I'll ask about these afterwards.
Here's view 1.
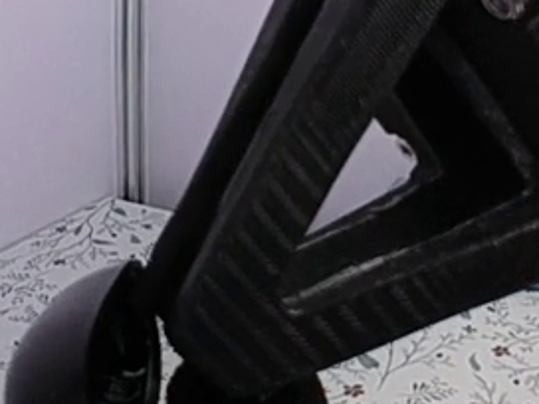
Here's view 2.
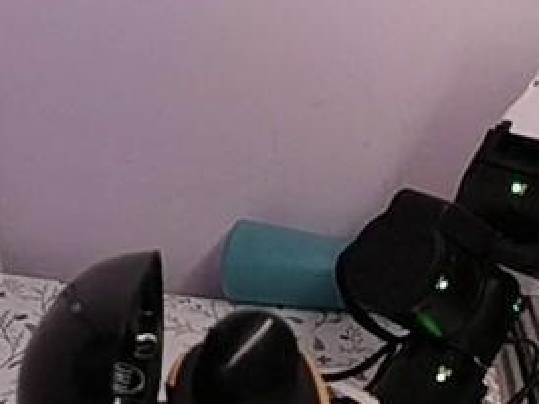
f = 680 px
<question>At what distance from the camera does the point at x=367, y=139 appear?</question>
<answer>78.7 centimetres</answer>
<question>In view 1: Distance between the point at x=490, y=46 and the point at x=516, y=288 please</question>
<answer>3.4 centimetres</answer>
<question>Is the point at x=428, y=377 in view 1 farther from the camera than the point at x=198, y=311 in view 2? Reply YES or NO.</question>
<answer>NO</answer>
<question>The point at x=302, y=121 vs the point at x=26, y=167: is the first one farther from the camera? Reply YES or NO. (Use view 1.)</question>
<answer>NO</answer>
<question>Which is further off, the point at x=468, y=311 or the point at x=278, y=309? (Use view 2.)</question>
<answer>The point at x=278, y=309</answer>
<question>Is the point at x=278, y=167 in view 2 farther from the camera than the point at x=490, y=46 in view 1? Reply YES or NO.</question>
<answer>YES</answer>
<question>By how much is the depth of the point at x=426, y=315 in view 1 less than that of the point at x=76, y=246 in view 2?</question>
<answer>81.7 centimetres</answer>
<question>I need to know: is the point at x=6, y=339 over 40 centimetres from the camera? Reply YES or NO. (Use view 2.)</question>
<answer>YES</answer>
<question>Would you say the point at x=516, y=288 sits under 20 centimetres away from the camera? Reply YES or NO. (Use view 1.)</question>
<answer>YES</answer>
